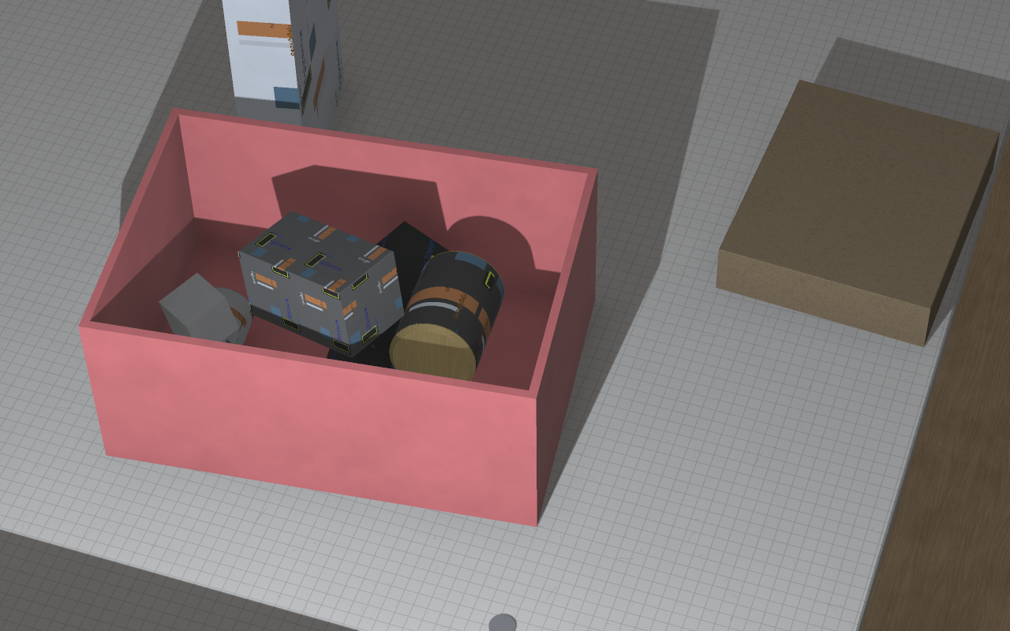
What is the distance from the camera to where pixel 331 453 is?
6.893ft

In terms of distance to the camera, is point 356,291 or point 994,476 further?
point 994,476

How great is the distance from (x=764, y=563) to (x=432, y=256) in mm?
399

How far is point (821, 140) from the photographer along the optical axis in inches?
92.17

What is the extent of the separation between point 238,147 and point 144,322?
0.574 feet

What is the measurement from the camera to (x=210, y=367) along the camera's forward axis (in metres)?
2.049

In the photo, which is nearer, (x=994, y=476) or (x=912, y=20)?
(x=912, y=20)

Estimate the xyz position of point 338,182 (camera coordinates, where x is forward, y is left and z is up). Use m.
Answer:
(2.228, 0.147, 0.118)

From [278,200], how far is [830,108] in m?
0.529

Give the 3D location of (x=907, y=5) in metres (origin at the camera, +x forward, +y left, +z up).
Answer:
(2.540, -0.406, 0.313)

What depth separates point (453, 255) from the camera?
2137 millimetres

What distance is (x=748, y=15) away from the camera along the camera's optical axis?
253.3 cm

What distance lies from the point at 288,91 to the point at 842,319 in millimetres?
535

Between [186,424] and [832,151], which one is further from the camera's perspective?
[832,151]

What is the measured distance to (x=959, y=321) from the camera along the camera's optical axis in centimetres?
351.1

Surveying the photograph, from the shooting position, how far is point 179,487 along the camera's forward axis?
214.9 cm

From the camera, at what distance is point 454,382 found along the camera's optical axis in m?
2.002
